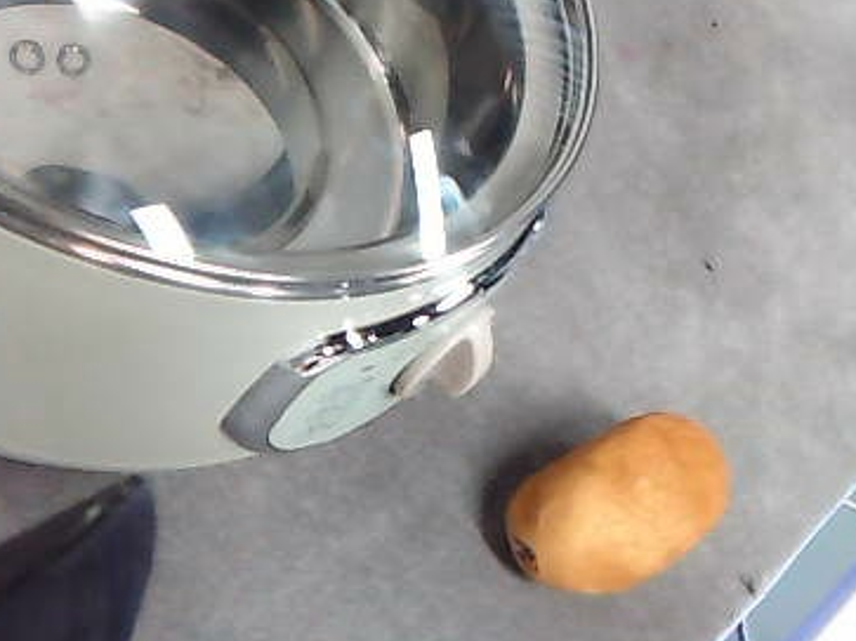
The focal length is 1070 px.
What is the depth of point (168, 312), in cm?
24.2
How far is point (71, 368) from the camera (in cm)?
26.4
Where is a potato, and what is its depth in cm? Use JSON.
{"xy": [609, 512], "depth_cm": 39.4}
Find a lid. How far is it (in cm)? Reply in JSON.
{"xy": [211, 3], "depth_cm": 40.3}
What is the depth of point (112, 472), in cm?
34.5
